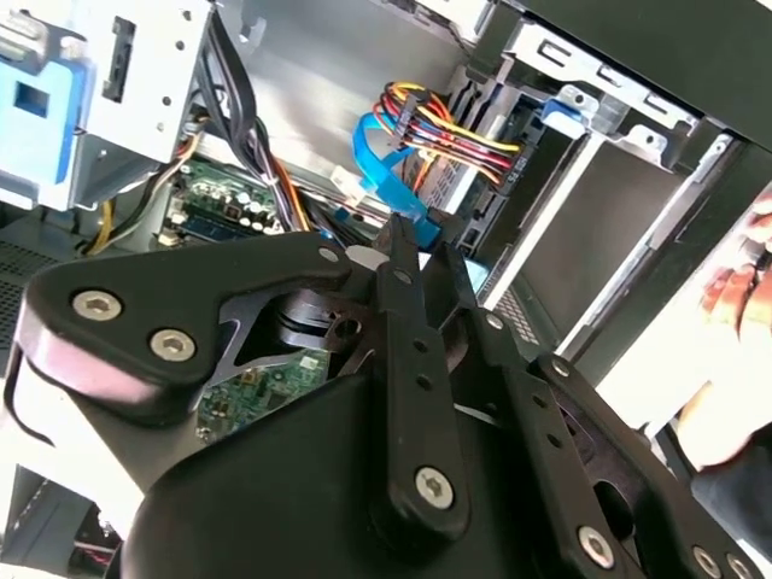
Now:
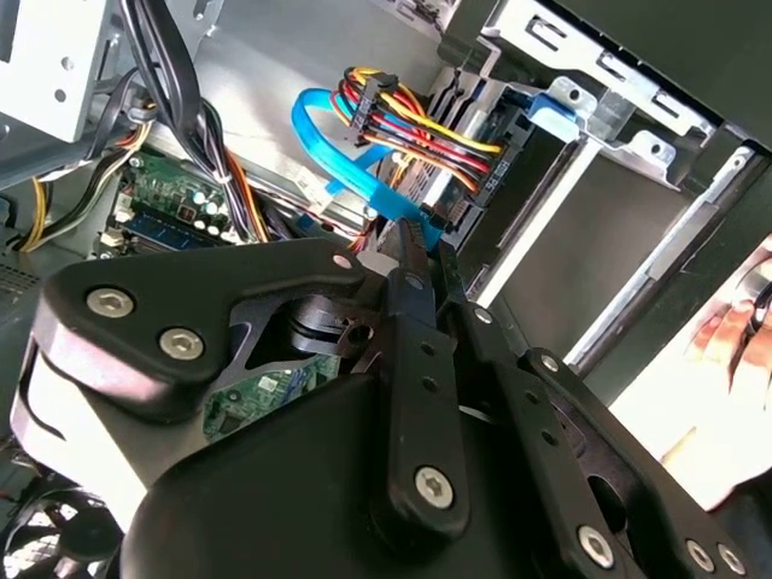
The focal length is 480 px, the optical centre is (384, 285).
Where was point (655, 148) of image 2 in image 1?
[649, 139]
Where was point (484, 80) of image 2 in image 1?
[500, 84]
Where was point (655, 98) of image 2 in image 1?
[646, 99]
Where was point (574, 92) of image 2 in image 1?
[579, 97]
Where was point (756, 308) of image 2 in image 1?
[757, 270]
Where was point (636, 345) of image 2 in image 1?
[640, 305]
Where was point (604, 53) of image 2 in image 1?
[603, 66]
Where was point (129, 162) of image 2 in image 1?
[180, 169]
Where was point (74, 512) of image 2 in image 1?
hidden
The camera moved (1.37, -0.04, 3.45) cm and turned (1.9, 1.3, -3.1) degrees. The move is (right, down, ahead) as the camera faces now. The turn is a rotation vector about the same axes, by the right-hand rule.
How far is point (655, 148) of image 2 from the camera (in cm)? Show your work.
Match in image 1: (649, 139)
Lens distortion: small
With the camera's turn undone = (649, 139) rotated by (-1.9, -1.3, 3.1) degrees = (640, 172)
Shift in y = 172 - 148 = 24 px
Pixels from centre = 172 - 285 = -113 px
Depth = (focal length × move down - pixels from centre × move ahead) / shift = (480 × (-0.04) - (-113) × 3.45) / 24 = (-19.2 - (-389.85)) / 24 = 370.65 / 24 = 15.4 cm
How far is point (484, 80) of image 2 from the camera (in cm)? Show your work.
Match in image 1: (500, 84)
Lens distortion: small
With the camera's turn undone = (500, 84) rotated by (-1.9, -1.3, 3.1) degrees = (497, 110)
Shift in y = 110 - 80 = 30 px
Pixels from centre = 110 - 285 = -175 px
Depth = (focal length × move down - pixels from centre × move ahead) / shift = (480 × (-0.04) - (-175) × 3.45) / 30 = (-19.2 - (-603.75)) / 30 = 584.55 / 30 = 19.5 cm
